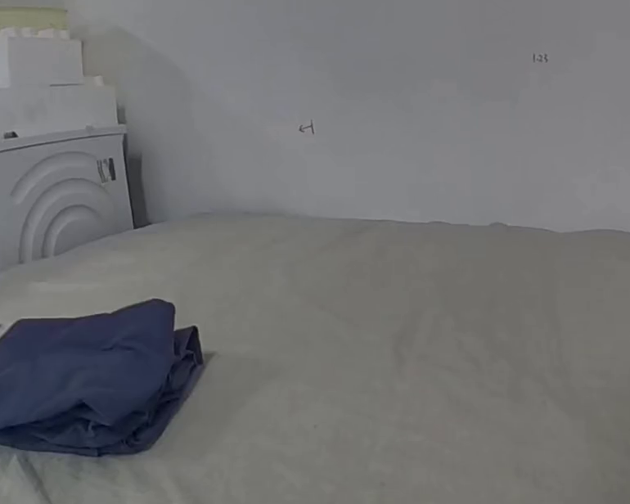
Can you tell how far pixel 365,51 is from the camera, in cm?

126.2 cm

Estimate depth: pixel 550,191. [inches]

45.2 in

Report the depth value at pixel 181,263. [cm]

79.2 cm

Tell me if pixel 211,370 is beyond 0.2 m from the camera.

yes

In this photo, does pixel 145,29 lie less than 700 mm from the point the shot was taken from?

no

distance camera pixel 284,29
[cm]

133.0 cm

